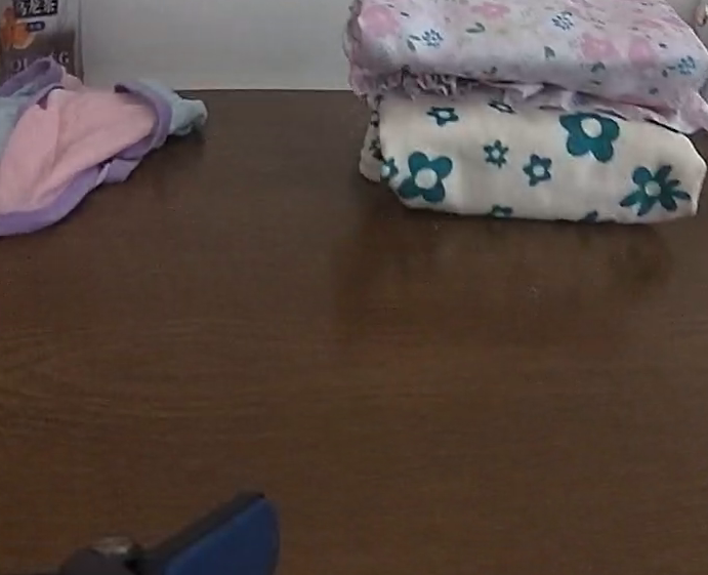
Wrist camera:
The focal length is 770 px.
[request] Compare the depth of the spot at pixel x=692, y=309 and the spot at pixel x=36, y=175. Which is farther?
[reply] spot at pixel x=36, y=175
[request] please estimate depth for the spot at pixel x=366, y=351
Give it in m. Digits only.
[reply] 0.264
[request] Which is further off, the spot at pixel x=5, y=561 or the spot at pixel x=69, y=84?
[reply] spot at pixel x=69, y=84
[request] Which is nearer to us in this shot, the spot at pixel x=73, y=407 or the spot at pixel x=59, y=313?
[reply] spot at pixel x=73, y=407
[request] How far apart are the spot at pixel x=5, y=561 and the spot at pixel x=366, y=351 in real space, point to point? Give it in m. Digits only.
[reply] 0.140
